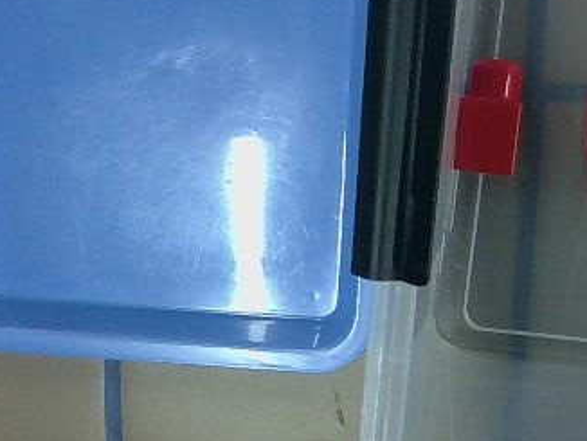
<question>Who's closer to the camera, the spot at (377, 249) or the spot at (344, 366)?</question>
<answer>The spot at (377, 249).</answer>
